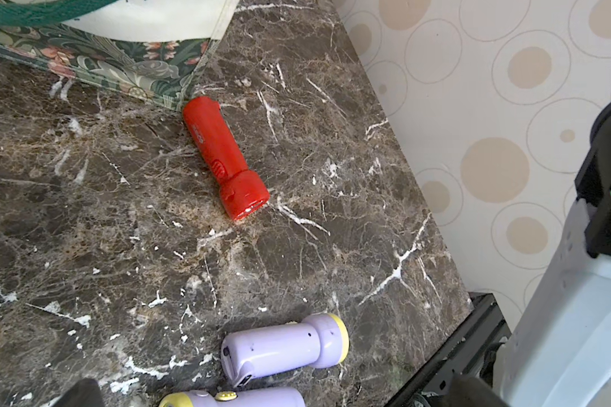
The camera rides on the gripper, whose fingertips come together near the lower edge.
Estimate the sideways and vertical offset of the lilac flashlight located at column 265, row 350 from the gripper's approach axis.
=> 0.7cm to the left, then 17.0cm down
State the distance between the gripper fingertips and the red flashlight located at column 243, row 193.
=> 27.3cm
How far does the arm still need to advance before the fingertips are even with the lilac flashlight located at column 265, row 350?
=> 16.1cm
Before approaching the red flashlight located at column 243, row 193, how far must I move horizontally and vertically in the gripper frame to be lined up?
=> 2.9cm to the left, then 8.3cm down
